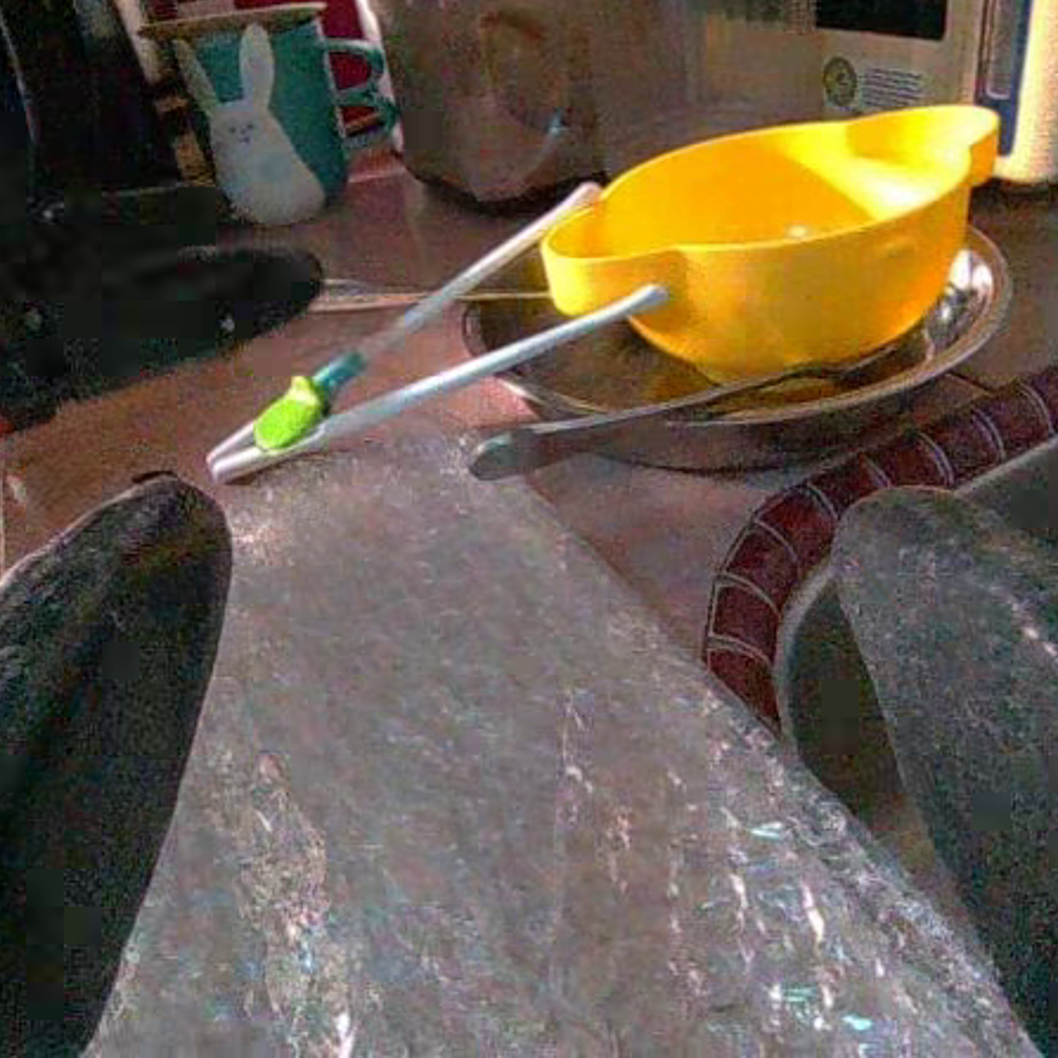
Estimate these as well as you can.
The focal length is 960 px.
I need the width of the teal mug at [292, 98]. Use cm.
Maybe 10.5 centimetres.
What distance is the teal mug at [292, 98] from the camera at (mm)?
Its depth is about 485 millimetres.
